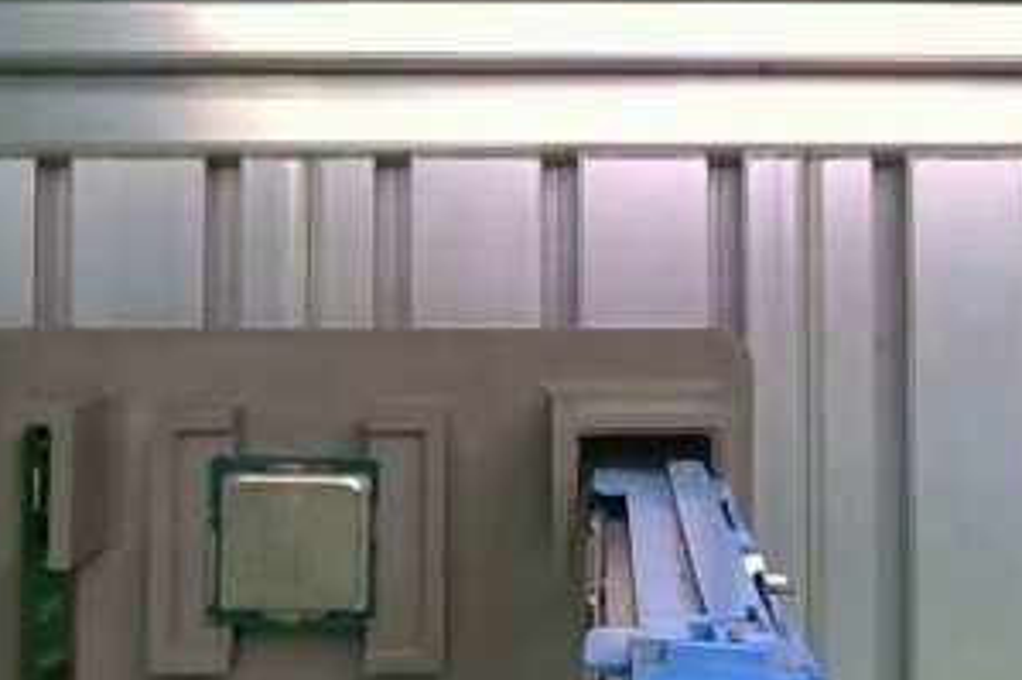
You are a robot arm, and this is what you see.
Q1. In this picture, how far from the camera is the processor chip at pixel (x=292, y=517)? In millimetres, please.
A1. I'd estimate 295 mm.

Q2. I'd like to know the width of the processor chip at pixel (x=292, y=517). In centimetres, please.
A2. About 3 cm.

